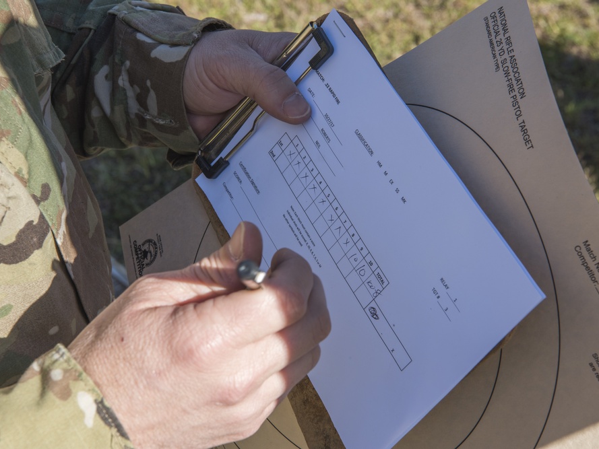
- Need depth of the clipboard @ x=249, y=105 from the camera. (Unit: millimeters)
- About 464mm
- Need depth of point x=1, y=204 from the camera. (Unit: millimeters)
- About 402mm
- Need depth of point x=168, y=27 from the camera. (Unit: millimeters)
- About 506mm
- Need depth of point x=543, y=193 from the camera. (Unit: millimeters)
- About 375mm
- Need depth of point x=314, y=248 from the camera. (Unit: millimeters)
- About 415mm
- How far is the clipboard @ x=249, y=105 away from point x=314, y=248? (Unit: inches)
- About 4.3in
